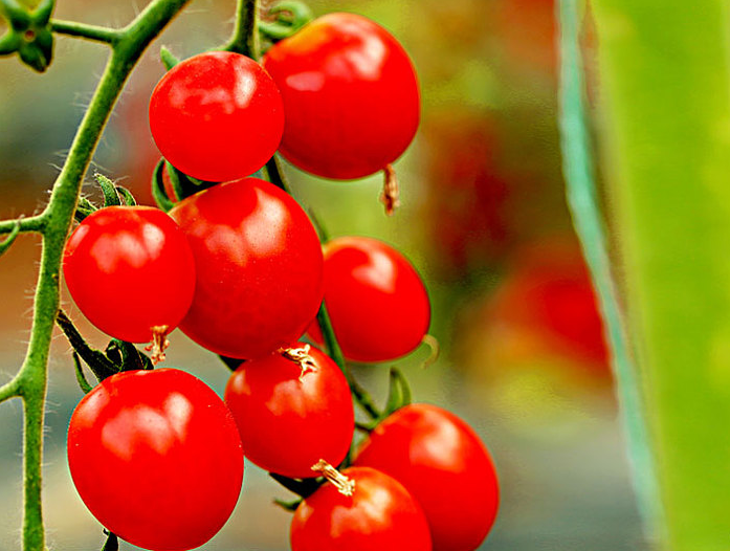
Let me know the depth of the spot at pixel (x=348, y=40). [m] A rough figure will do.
Approximately 0.29 m.
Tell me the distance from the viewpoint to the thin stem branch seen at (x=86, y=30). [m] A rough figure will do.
Approximately 0.25 m.
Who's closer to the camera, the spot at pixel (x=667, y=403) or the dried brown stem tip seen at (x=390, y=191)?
The spot at pixel (x=667, y=403).
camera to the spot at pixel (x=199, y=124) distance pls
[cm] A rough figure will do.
Approximately 24 cm.
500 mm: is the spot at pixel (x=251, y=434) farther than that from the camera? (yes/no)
No.
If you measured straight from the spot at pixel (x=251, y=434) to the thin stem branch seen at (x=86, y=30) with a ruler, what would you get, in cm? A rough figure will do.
Approximately 7 cm.
